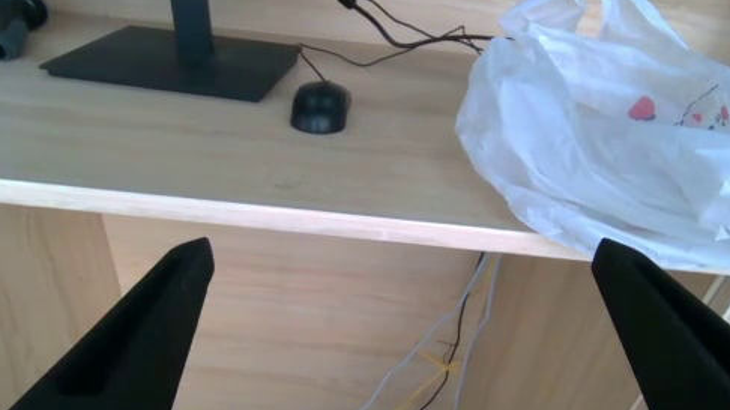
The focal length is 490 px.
For a two-finger grasp, how wide is the black mouse?
A) 7.5 centimeters B) 11.9 centimeters C) 4.7 centimeters D) 19.0 centimeters
C) 4.7 centimeters
Need depth of the black mouse from the camera.
A) 137.1 centimeters B) 41.3 centimeters C) 22.7 centimeters D) 75.3 centimeters
B) 41.3 centimeters
distance camera the bag
A) 11.8 centimeters B) 24.6 centimeters C) 2.7 centimeters D) 5.7 centimeters
B) 24.6 centimeters
